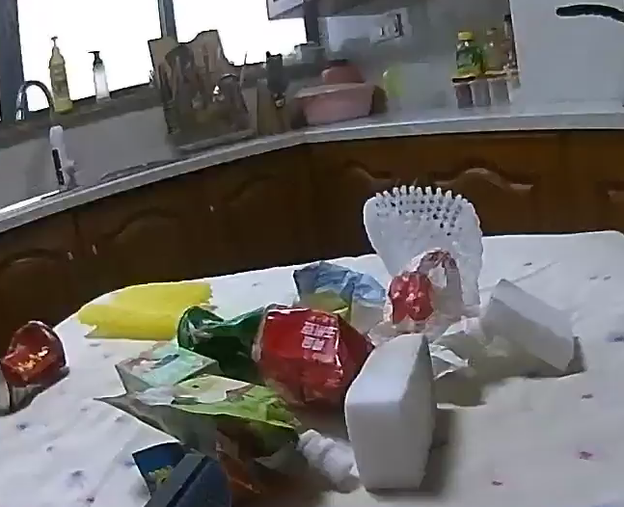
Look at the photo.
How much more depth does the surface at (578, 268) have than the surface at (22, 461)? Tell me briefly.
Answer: Estimated 110mm.
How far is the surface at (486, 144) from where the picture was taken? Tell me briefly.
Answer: Roughly 1167mm.
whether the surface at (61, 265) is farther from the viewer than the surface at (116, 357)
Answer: Yes.
